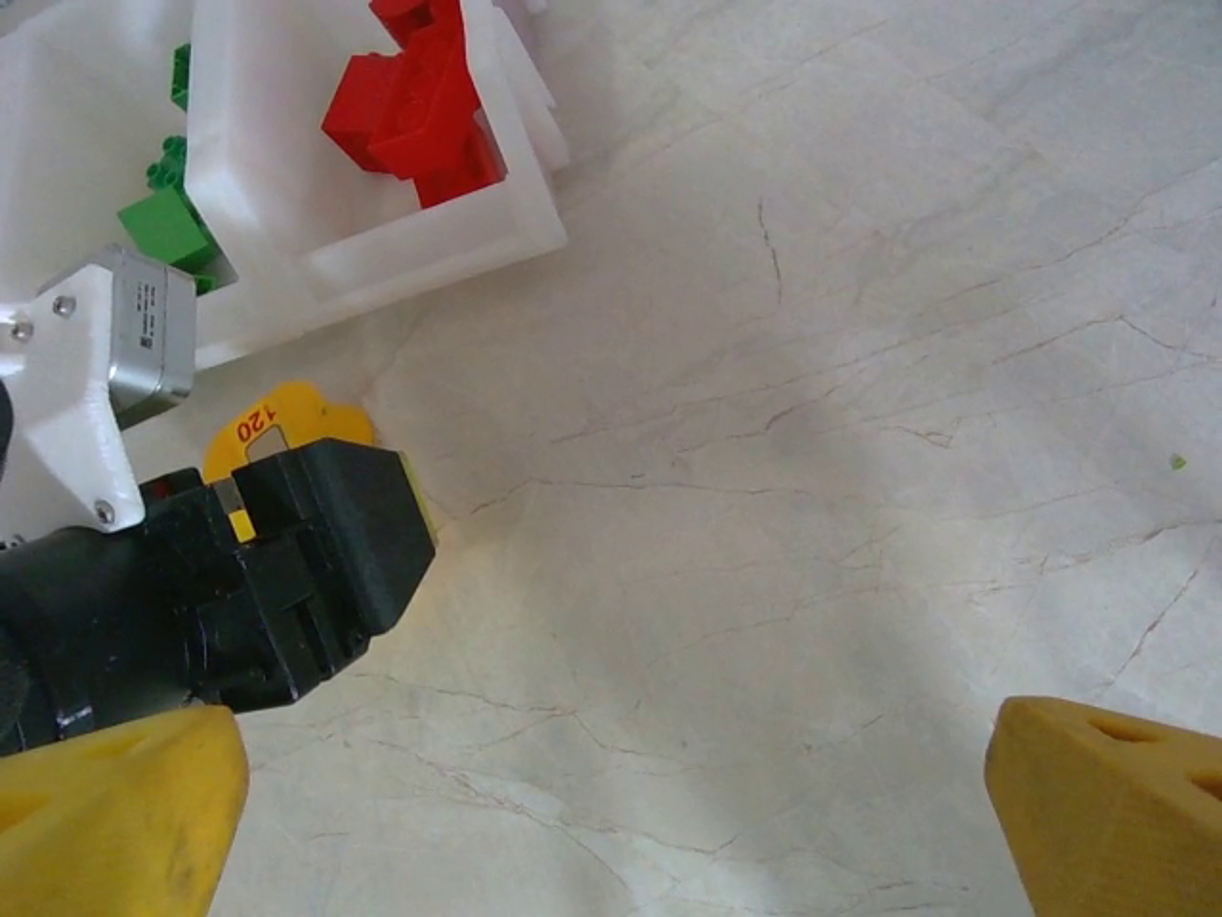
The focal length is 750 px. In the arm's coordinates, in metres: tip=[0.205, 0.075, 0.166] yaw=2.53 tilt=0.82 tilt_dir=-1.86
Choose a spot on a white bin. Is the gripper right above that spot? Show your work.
White bin: at (329, 239)
Spot straight below the gripper: (776, 715)
Error right in the picture: about -0.163 m
Error up in the picture: about 0.187 m
Picture right, in the arm's axes = (cos(yaw), sin(yaw)) = (cos(2.53), sin(2.53)) = (-0.819, 0.574)
Picture up, in the arm's axes = (-sin(yaw), cos(yaw)) = (-0.574, -0.819)
Move = error right * picture right + error up * picture up = -0.163 * (-0.819, 0.574) + 0.187 * (-0.574, -0.819) = (0.026, -0.247) m
New position = tip + move = (0.205, 0.075) + (0.026, -0.247) = (0.231, -0.172) m
Length of the move = sqrt(0.026^2 + (-0.247)^2) = 0.248 m
Lined up (within 0.02 m)? 0.248 >= 0.02, so no
